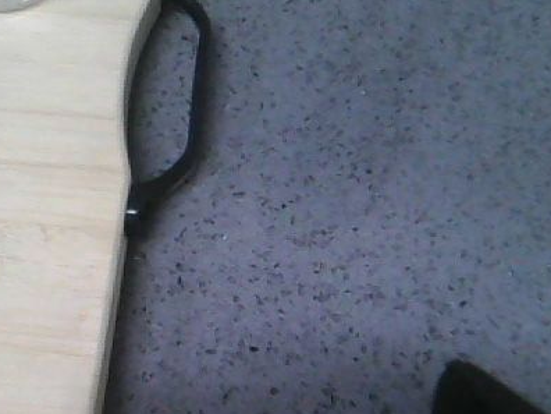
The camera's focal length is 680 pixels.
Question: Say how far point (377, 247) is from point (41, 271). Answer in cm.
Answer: Around 11.3 centimeters

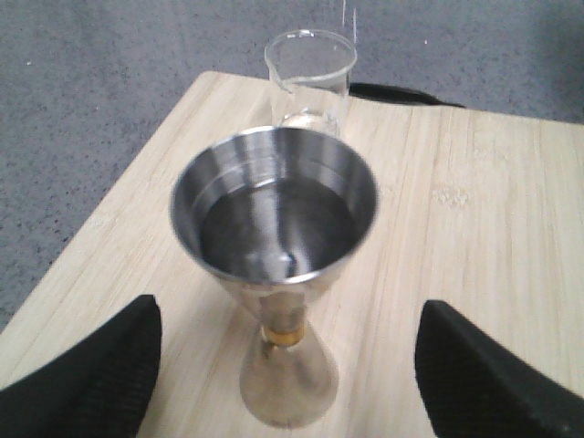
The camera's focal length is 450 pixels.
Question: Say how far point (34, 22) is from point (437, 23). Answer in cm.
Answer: Around 36.7 centimeters

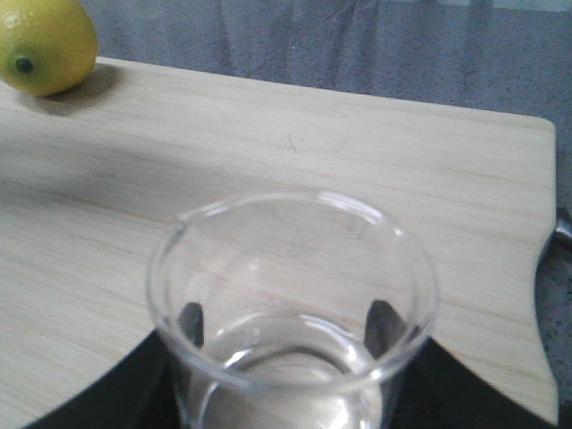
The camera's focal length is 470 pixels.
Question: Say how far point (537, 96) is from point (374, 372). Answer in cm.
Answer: Around 30.2 centimeters

